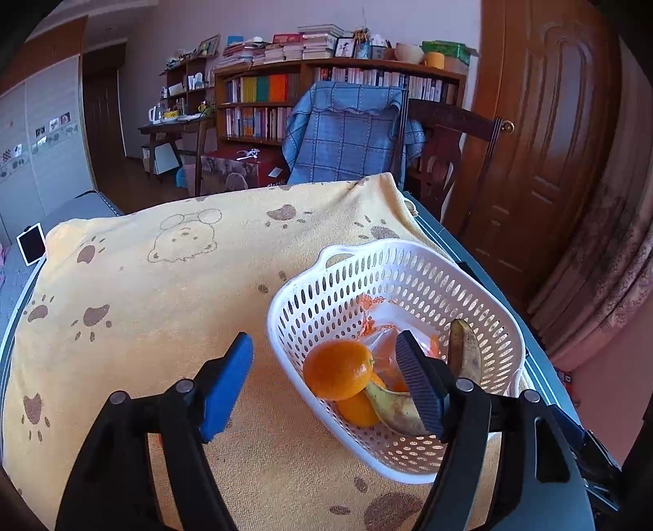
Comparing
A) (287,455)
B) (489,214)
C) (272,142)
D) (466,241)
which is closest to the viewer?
(287,455)

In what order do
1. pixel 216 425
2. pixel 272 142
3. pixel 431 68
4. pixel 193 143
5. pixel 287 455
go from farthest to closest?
pixel 193 143, pixel 272 142, pixel 431 68, pixel 287 455, pixel 216 425

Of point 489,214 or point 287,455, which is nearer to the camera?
point 287,455

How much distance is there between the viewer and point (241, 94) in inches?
55.20

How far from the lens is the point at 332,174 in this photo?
1.12 meters

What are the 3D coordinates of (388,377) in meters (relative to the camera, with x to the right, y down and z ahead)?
(0.044, 0.074, 0.157)

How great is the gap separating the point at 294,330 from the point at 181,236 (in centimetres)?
23.0

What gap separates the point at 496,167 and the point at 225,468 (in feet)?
4.81

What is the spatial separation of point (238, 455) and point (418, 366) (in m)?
0.15

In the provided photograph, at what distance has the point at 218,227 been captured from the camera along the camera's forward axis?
12.79 inches

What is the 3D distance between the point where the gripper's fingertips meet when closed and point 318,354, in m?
0.01

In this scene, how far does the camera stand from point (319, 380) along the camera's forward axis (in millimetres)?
127

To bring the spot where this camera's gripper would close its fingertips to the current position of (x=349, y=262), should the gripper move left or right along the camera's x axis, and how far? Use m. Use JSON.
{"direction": "right", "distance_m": 0.021}

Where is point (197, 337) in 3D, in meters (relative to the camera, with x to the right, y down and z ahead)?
(-0.118, 0.063, 0.206)

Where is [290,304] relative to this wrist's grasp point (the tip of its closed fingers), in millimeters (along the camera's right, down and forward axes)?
(-23, -10, 45)

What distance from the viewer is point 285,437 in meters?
0.15

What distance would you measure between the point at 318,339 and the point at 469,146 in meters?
1.30

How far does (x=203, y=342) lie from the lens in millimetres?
203

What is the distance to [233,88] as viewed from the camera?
4.593ft

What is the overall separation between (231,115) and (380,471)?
202.4 cm

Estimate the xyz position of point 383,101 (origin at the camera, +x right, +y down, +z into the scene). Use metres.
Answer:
(0.237, -0.669, 0.821)

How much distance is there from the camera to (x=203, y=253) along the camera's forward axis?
289 mm

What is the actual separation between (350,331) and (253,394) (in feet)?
0.34

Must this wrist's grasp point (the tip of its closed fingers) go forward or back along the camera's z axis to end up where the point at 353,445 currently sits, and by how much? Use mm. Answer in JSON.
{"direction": "back", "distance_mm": 32}

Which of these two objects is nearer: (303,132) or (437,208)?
(437,208)

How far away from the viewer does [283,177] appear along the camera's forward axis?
1333mm

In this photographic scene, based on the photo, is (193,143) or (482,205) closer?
(482,205)
